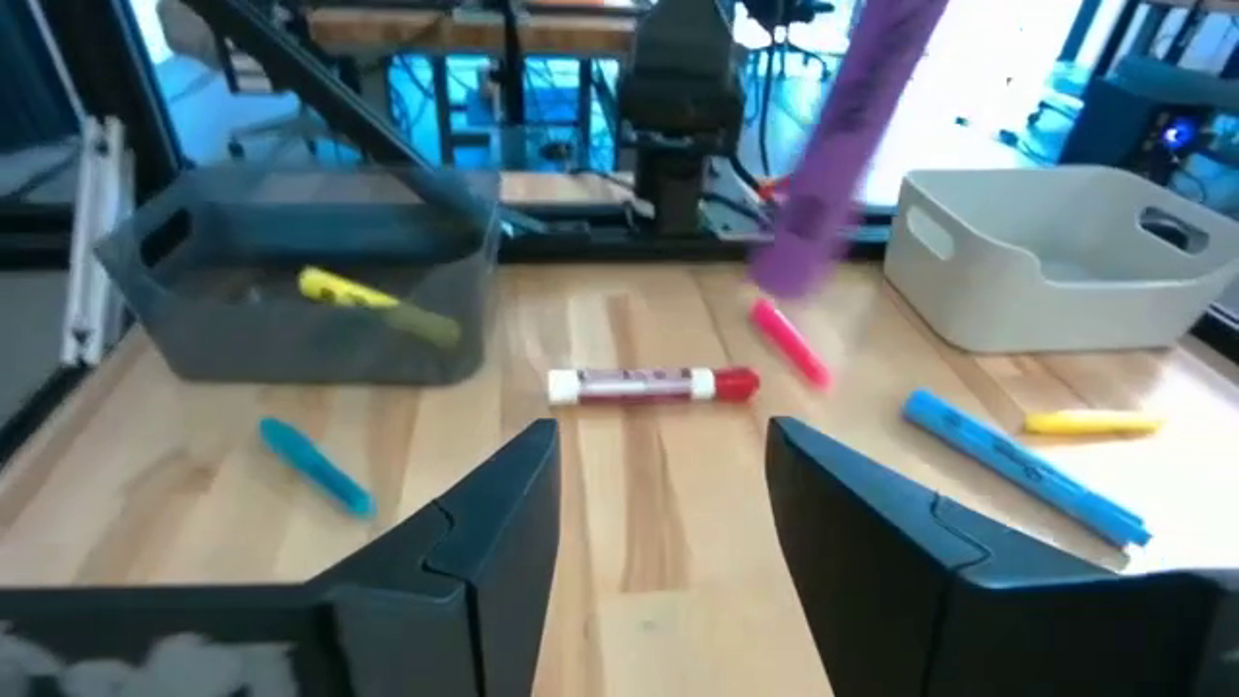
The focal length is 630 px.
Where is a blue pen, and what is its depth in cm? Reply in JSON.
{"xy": [970, 436], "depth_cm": 33.3}
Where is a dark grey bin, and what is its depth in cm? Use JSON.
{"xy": [208, 252], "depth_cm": 40.9}
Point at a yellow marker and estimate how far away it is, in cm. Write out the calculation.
Position in the image: (1077, 423)
Edge pixels: (1025, 423), (1162, 423)
Span in the image = 1162 - 1025 = 137 px
Actual span ≈ 8.1 cm
Depth = focal length × actual span / span in the image = 630 × 8.1 / 137 = 37.2 cm
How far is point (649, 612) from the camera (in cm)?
25.7
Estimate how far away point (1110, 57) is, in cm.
325.4
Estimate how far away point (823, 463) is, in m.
0.087
